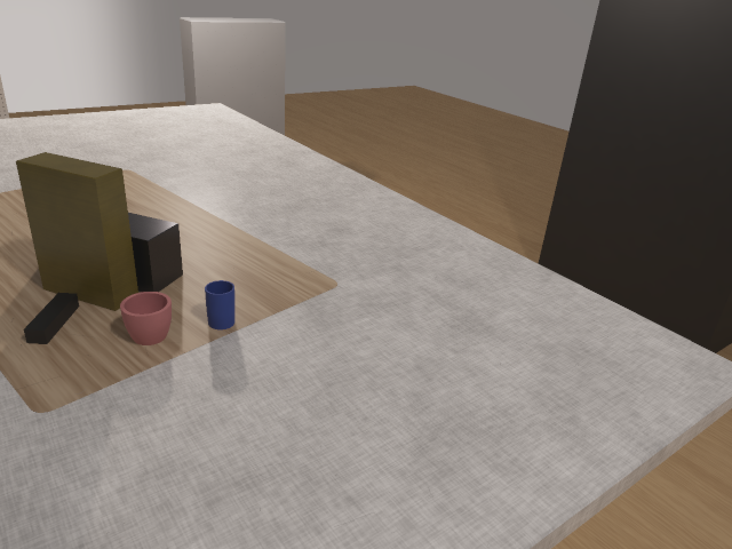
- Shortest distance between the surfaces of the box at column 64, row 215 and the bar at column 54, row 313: 0.4 inches
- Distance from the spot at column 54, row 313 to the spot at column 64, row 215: 4.2 inches
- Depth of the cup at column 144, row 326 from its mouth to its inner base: 1.5 inches
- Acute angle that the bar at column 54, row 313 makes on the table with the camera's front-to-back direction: 2°
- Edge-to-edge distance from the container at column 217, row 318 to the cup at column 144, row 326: 1.4 inches
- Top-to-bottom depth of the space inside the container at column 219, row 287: 1.7 inches
